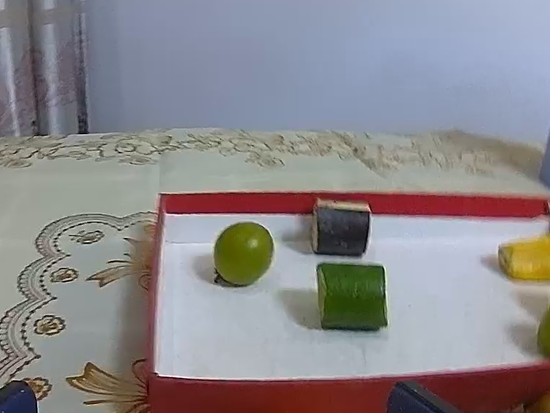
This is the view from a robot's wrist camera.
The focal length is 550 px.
Input: Suppose the picture is reflected across a vertical line. Would the green chunk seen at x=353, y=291 then sit to the left or right of the round green fruit seen at x=244, y=248?
Output: left
Input: Scanning the image from right to left, is the round green fruit seen at x=244, y=248 passed before the green chunk?
Output: no
